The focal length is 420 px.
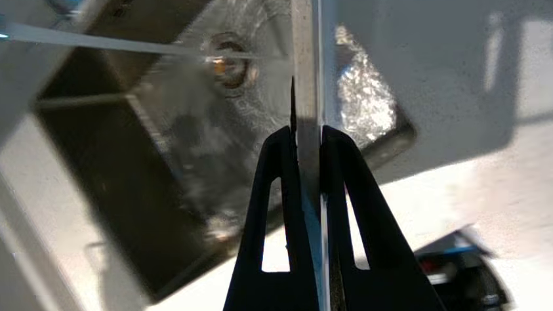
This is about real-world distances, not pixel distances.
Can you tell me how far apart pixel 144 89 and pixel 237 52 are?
24.5cm

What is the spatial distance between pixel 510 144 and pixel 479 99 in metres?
0.051

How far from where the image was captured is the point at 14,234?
84.2 centimetres

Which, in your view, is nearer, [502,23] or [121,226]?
[502,23]

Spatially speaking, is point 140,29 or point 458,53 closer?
point 458,53

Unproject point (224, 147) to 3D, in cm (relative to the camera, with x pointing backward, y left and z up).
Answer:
(-80.3, 9.9, 1.5)

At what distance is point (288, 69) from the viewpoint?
70.9 cm

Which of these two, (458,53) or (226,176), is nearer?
(458,53)

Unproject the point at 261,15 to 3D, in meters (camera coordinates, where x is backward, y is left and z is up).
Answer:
(-0.711, 0.026, 0.235)

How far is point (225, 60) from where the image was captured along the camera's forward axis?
2.490 ft

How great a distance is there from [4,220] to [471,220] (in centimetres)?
85.7

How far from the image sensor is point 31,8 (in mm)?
687

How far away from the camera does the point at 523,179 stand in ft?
1.318

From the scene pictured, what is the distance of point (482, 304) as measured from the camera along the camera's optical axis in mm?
435

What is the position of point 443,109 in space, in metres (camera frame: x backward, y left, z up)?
(-0.427, -0.167, 0.046)

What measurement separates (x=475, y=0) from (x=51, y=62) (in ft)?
2.095

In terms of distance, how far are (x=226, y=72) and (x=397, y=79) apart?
1.284ft

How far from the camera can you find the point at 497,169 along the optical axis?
1.348ft

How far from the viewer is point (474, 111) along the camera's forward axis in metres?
0.415

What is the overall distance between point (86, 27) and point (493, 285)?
2.037 ft

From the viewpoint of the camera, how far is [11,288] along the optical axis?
2.607 ft
